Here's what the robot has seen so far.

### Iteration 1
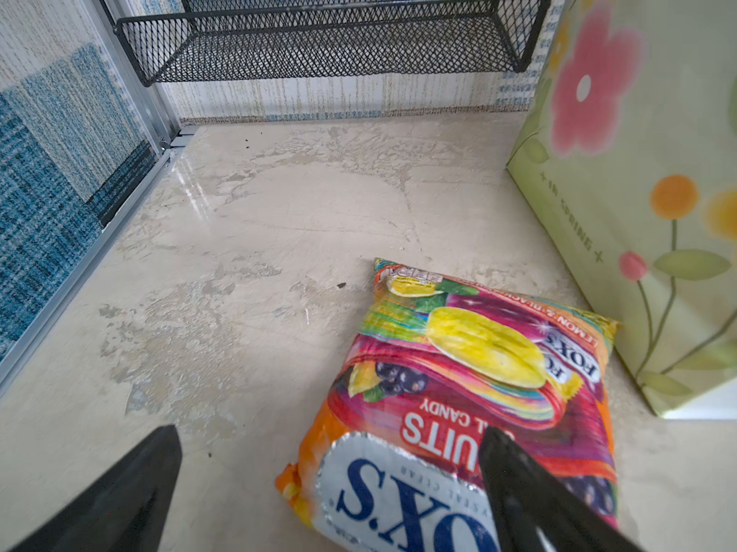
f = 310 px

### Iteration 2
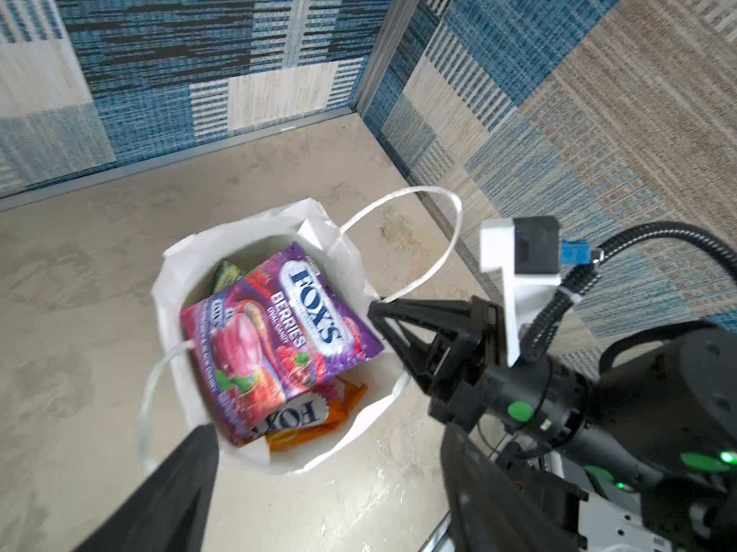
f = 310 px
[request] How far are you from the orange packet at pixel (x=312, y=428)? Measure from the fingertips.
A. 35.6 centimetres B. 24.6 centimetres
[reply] B.
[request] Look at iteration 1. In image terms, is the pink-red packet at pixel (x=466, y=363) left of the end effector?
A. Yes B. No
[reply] B.
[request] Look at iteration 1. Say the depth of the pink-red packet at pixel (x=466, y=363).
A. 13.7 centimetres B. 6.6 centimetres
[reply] A.
